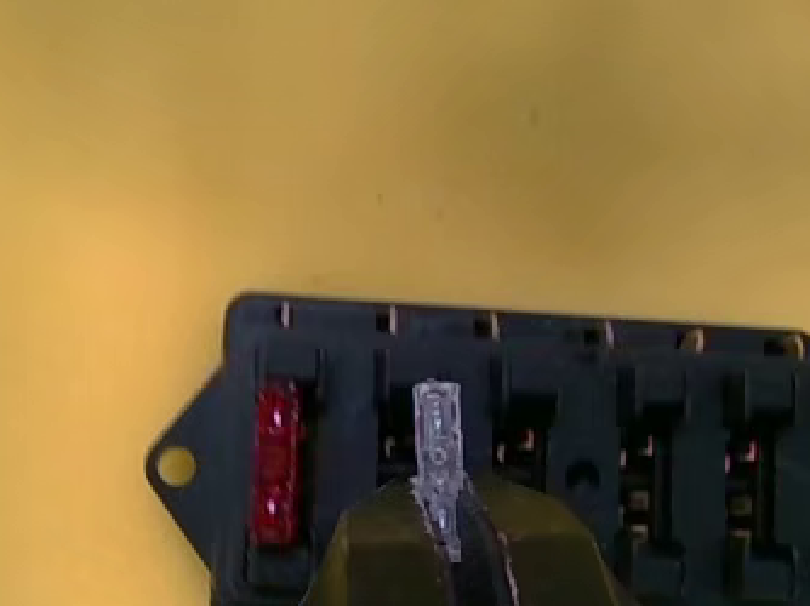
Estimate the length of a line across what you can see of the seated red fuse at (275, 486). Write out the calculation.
Physical size ≈ 2.0 cm
Edges: (273, 546), (281, 381)
Apparent size = sqrt((281 - 273)^2 + (546 - 381)^2) = 165 px
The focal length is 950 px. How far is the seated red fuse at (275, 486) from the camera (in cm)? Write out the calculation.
Distance from the camera = focal length * physical size / apparent size = 950 * 2.0 / 165 = 11.5 cm
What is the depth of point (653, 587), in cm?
11.9
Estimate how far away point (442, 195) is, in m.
0.142
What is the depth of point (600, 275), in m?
0.145
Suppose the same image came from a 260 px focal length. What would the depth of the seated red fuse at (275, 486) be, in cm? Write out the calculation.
Distance from the camera = focal length * physical size / apparent size = 260 * 2.0 / 165 = 3.2 cm
